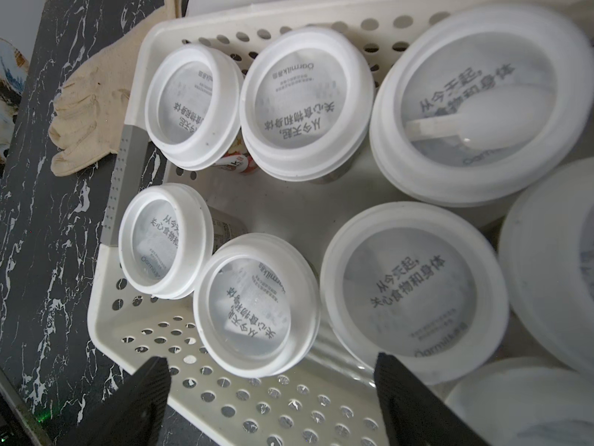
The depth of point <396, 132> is 0.110 m.
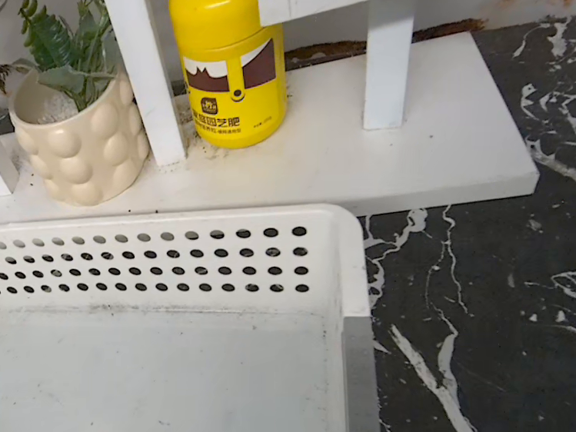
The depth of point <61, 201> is 0.406 m.
